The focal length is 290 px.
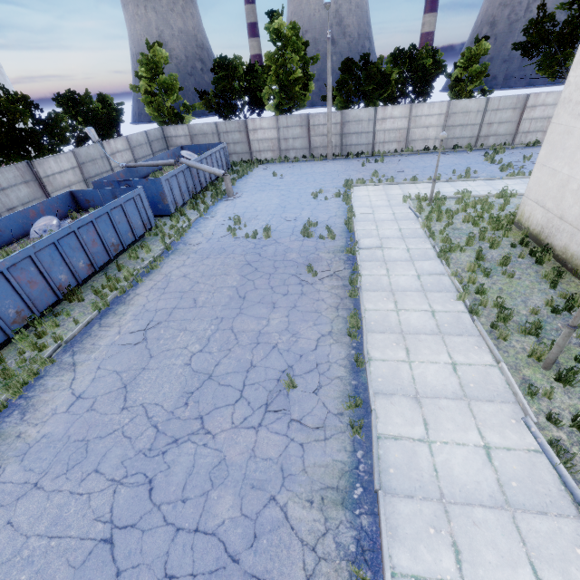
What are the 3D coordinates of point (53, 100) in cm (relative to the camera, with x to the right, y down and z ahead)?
(-1890, -1520, 2322)

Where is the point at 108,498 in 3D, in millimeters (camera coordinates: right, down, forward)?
(-3326, 3824, 5309)

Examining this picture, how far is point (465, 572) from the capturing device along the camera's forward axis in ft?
13.6

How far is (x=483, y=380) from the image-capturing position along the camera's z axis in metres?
6.63

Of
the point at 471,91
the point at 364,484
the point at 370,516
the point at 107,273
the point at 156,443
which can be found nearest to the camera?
the point at 370,516

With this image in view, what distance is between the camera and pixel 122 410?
6.80 m

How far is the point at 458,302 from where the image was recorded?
891 centimetres

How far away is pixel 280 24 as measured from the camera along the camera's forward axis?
78.4 ft

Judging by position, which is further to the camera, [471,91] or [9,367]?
[471,91]

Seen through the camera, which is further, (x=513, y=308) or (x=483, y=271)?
(x=483, y=271)

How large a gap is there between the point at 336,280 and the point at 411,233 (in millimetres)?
5063

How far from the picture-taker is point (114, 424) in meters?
6.53

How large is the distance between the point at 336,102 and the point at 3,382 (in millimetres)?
32044

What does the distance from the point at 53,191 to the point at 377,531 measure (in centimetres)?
2246

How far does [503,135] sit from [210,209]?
25.4 metres

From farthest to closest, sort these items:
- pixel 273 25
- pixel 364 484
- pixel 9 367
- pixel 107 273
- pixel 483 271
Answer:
pixel 273 25, pixel 107 273, pixel 483 271, pixel 9 367, pixel 364 484

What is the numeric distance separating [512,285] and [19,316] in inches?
626

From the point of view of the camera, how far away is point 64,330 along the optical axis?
31.1 feet

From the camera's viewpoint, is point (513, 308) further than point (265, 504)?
Yes

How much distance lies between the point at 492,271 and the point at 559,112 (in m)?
6.07

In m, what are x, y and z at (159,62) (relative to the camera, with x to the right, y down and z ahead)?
(-11.96, -20.88, 26.67)

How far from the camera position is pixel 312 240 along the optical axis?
13.3 meters

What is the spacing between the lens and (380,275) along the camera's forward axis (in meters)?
10.5
